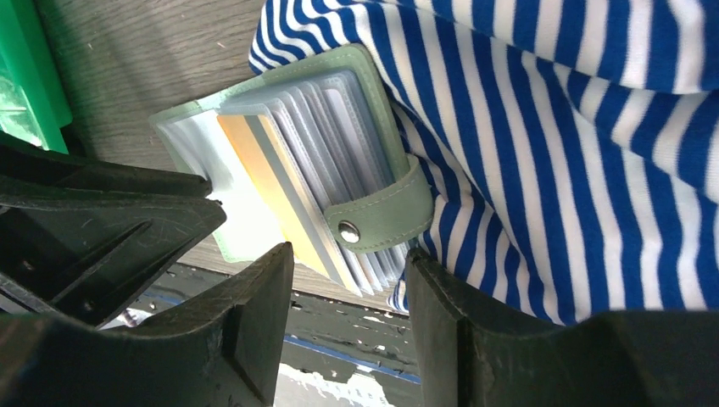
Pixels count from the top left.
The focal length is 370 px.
Q: How far away does the point at (x=348, y=133) sit from the point where this was shot (inches)? Reply in plain English.
A: Its depth is about 4.9 inches.
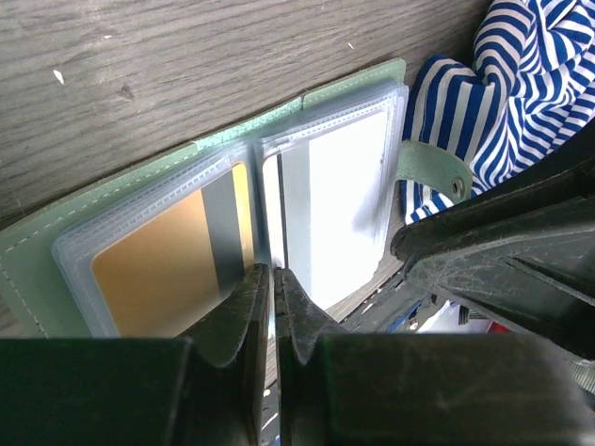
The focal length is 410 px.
Q: How far away does the point at (x=510, y=31) sit from the point where this was shot (inches)? Reply in plain English.
A: Its depth is about 7.2 inches.
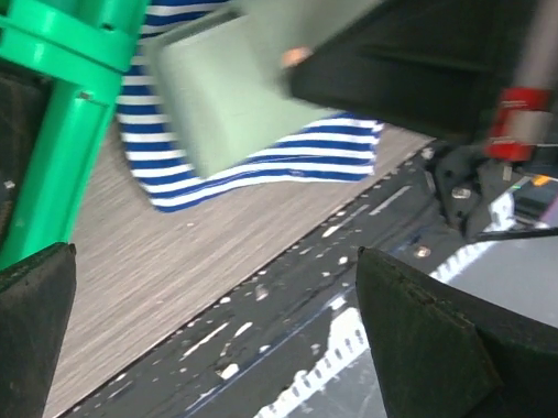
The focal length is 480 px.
Q: How far away does the point at (x=104, y=224) sit from the point where this was shot (inches)? Reply in plain English.
A: Its depth is about 10.1 inches.
